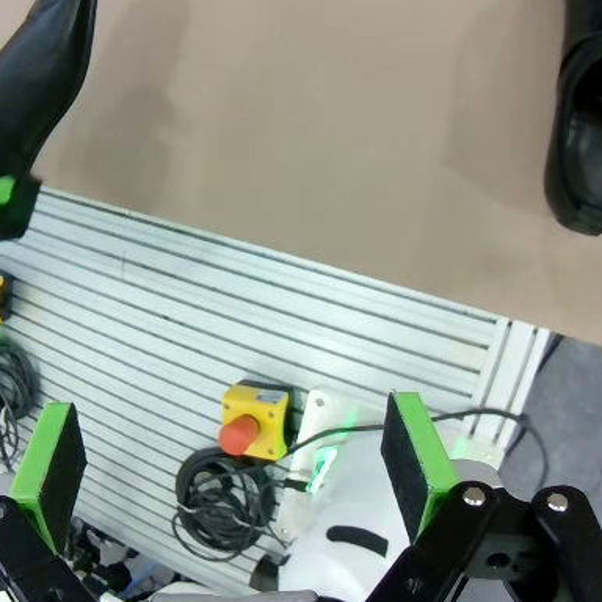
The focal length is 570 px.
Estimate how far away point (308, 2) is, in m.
0.451
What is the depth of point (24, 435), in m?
0.930
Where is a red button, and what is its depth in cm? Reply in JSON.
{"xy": [240, 431], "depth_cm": 61.8}
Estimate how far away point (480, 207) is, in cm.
42.1
